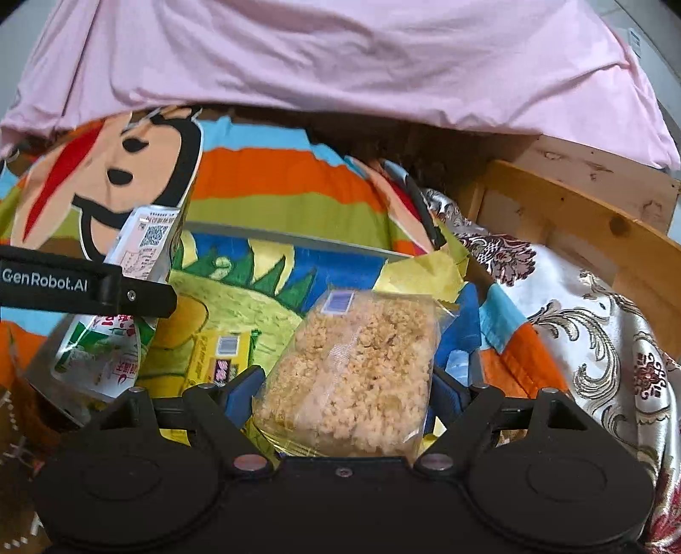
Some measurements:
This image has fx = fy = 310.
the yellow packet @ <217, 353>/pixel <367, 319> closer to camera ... pixel <367, 319>
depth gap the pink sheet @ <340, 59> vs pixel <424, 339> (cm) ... 27
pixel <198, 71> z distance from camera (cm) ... 42
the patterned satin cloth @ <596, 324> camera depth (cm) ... 21
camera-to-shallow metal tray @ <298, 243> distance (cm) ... 33
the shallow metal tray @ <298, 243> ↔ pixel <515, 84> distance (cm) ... 42
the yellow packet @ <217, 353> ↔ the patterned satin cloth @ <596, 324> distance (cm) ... 31
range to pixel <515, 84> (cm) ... 37
